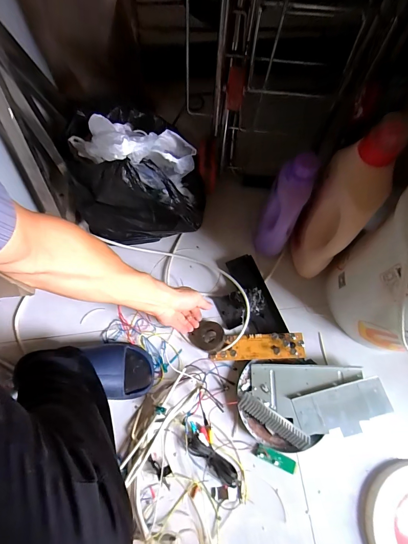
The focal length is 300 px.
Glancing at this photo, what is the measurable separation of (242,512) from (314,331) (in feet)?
1.305

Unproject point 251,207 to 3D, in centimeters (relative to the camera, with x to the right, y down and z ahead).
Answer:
(14.3, -19.2, 88.3)

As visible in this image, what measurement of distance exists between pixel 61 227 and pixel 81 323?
0.398 meters

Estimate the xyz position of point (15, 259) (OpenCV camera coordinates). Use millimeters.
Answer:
(-188, -12, 294)

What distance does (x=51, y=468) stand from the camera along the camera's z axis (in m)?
0.245

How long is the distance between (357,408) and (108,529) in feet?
1.788

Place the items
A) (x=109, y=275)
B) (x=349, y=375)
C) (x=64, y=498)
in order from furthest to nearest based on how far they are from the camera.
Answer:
(x=349, y=375) → (x=109, y=275) → (x=64, y=498)

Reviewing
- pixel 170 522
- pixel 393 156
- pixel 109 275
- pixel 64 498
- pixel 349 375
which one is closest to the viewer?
pixel 64 498

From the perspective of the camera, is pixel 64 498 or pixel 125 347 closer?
pixel 64 498

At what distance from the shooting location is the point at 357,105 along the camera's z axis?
0.636 meters

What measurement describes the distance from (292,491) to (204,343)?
331 millimetres

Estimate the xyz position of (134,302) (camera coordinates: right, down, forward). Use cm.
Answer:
(-11.3, 5.0, 48.2)

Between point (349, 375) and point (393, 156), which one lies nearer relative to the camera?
point (393, 156)

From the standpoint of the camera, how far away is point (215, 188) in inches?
32.11

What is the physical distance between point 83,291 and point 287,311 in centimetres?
48.4

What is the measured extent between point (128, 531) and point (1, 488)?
111 millimetres

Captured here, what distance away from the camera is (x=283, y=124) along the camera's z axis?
0.673 m

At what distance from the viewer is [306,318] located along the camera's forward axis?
71.5 cm

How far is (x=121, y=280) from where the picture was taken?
17.07 inches

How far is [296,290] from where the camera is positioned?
29.73 inches

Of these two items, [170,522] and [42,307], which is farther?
[42,307]

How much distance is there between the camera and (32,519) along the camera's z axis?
0.215m

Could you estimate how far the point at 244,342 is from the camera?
661mm
